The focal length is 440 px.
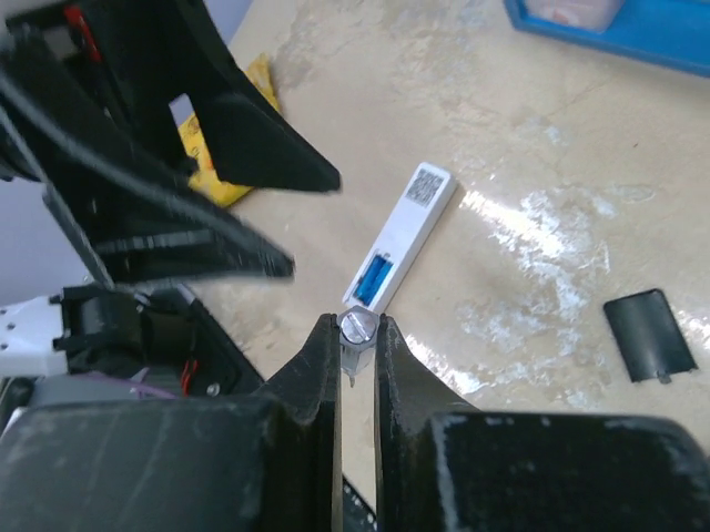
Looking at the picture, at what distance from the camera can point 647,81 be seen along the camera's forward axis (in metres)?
0.322

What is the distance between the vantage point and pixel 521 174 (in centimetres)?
35.9

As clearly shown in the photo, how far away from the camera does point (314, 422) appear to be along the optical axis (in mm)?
66

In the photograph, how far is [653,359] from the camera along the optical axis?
0.935ft

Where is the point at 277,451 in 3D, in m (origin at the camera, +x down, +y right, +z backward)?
(0.018, -0.009, -0.045)

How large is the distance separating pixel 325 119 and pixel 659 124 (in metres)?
0.319

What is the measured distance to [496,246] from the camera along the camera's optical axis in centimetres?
35.9

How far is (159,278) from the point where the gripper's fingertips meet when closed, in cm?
9.8

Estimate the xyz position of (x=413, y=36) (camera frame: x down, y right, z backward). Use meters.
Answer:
(-0.244, 0.051, -0.446)

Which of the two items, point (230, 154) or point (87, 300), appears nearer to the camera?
point (230, 154)

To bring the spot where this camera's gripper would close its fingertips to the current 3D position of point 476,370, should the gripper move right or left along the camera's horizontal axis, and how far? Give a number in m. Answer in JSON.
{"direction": "right", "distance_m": 0.092}

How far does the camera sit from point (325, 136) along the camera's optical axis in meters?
0.484

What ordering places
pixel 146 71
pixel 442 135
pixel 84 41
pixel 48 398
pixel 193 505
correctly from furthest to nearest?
pixel 48 398 → pixel 442 135 → pixel 146 71 → pixel 84 41 → pixel 193 505

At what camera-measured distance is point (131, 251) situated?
18.8 cm

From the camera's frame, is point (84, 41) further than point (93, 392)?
No

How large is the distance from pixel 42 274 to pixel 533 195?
2.301 ft

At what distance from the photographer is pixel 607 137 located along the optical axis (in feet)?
1.080

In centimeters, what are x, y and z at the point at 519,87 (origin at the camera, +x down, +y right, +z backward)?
(-16.1, 13.5, -37.4)

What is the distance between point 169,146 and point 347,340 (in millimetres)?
161

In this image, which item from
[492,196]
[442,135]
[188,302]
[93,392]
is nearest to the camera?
[492,196]

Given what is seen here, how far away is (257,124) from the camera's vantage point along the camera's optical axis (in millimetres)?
216

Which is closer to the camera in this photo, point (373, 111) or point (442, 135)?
point (442, 135)

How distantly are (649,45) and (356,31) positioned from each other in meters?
0.298

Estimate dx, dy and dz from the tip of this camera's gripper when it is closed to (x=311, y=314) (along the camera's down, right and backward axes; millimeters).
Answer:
(24, -52, -298)

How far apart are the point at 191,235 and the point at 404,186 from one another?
0.897 feet

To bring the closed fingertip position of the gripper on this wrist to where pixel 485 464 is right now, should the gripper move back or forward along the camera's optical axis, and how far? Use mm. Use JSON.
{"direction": "back", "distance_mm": 117}

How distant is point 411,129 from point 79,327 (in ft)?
1.194
